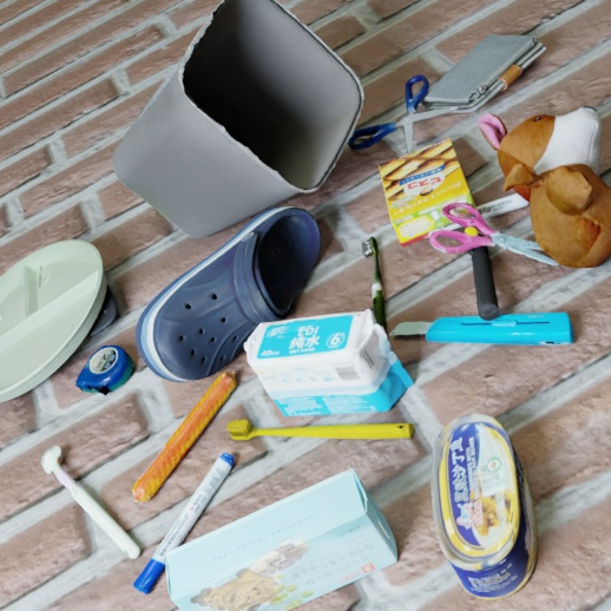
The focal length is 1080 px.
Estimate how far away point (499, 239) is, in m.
1.062
